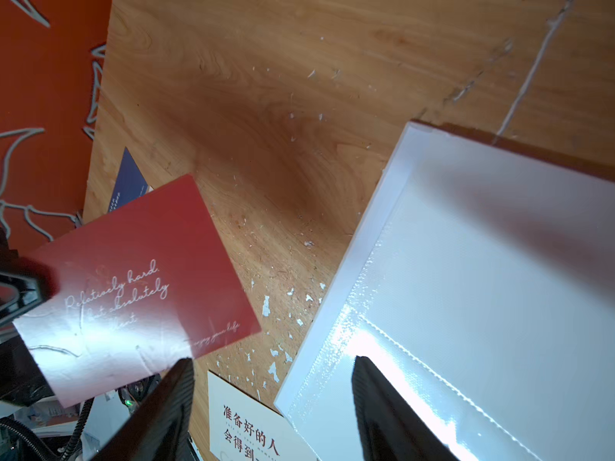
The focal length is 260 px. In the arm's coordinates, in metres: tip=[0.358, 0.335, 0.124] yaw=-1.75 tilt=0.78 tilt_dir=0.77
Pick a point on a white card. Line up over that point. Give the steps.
White card: pixel (252, 434)
Going straight down, the gripper lands at: (370, 302)
Offset right in the image ≈ -0.116 m
Offset up in the image ≈ -0.151 m
Image right, in the arm's axes = (cos(yaw), sin(yaw)) = (cos(-1.75), sin(-1.75)) = (-0.178, -0.984)
Image up, in the arm's axes = (-sin(yaw), cos(yaw)) = (0.984, -0.178)
Move = offset right * image right + offset up * image up = -0.116 * (-0.178, -0.984) + (-0.151) * (0.984, -0.178) = (-0.128, 0.141) m
Target = tip + move = (0.358, 0.335) + (-0.128, 0.141) = (0.230, 0.476) m
Length of the move = sqrt((-0.128)^2 + 0.141^2) = 0.190 m
Lined up already (within 0.02 m)? 0.190 >= 0.02, so no
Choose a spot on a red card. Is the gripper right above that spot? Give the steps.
Red card: pixel (147, 303)
Going straight down, the gripper lands at: (370, 302)
Offset right in the image ≈ -0.093 m
Offset up in the image ≈ 0.007 m
Image right, in the arm's axes = (cos(yaw), sin(yaw)) = (cos(-1.75), sin(-1.75)) = (-0.178, -0.984)
Image up, in the arm's axes = (-sin(yaw), cos(yaw)) = (0.984, -0.178)
Move = offset right * image right + offset up * image up = -0.093 * (-0.178, -0.984) + 0.007 * (0.984, -0.178) = (0.023, 0.090) m
Target = tip + move = (0.358, 0.335) + (0.023, 0.090) = (0.381, 0.425) m
Length of the move = sqrt(0.023^2 + 0.090^2) = 0.093 m
Lined up (within 0.02 m)? 0.093 >= 0.02, so no
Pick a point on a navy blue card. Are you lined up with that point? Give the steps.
Navy blue card: pixel (132, 186)
Going straight down, the gripper lands at: (370, 302)
Offset right in the image ≈ -0.373 m
Offset up in the image ≈ 0.095 m
Image right, in the arm's axes = (cos(yaw), sin(yaw)) = (cos(-1.75), sin(-1.75)) = (-0.178, -0.984)
Image up, in the arm's axes = (-sin(yaw), cos(yaw)) = (0.984, -0.178)
Move = offset right * image right + offset up * image up = -0.373 * (-0.178, -0.984) + 0.095 * (0.984, -0.178) = (0.160, 0.350) m
Target = tip + move = (0.358, 0.335) + (0.160, 0.350) = (0.518, 0.685) m
Length of the move = sqrt(0.160^2 + 0.350^2) = 0.385 m
Lined up (within 0.02 m)? 0.385 >= 0.02, so no
